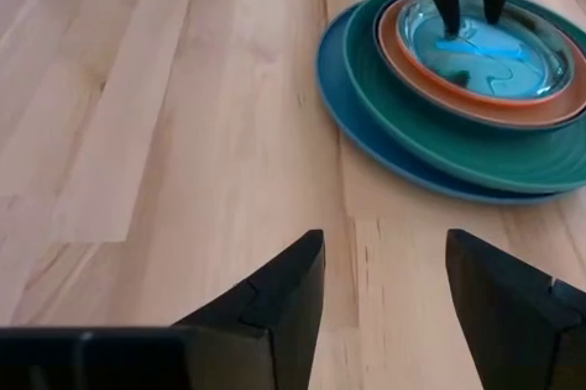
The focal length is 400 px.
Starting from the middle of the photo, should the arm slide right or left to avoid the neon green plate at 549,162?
Left.
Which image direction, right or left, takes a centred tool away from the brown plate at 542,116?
Left.
